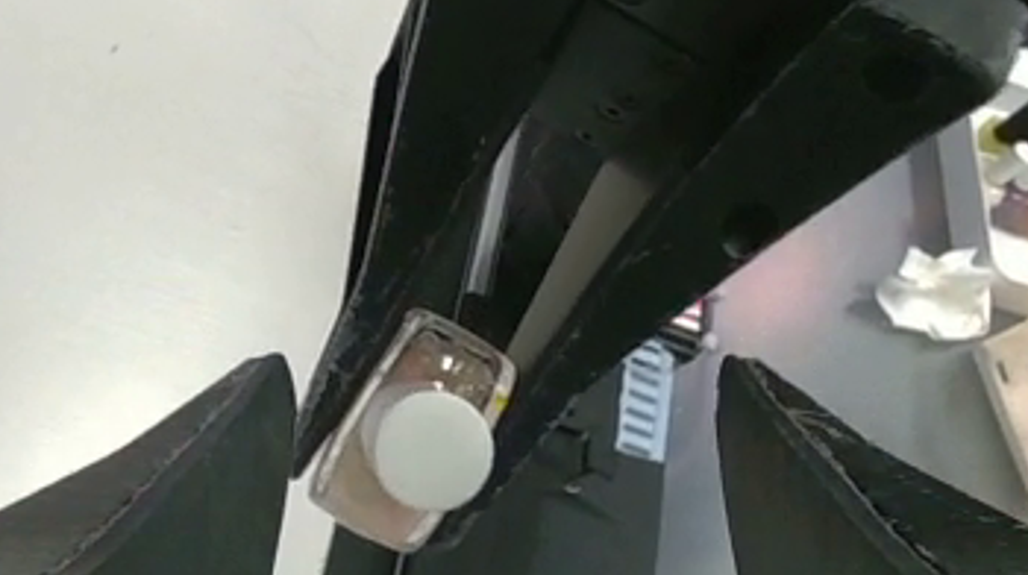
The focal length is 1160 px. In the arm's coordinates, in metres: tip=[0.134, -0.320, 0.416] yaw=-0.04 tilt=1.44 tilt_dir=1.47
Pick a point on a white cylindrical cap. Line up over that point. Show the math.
White cylindrical cap: at (433, 441)
Going straight down, the gripper lands at: (475, 405)
Offset right in the image ≈ -0.005 m
Offset up in the image ≈ -0.005 m
Image right, in the arm's axes = (cos(yaw), sin(yaw)) = (cos(-0.04), sin(-0.04)) = (0.999, -0.040)
Image up, in the arm's axes = (-sin(yaw), cos(yaw)) = (0.040, 0.999)
Move = offset right × image right + offset up × image up = -0.005 × (0.999, -0.040) + (-0.005) × (0.040, 0.999) = (-0.005, -0.005) m
New position = tip + move = (0.134, -0.320) + (-0.005, -0.005) = (0.129, -0.325) m
Length of the move = √((-0.005)² + (-0.005)²) = 0.007 m
Already lined up (within 0.02 m)? 0.007 < 0.02, so yes
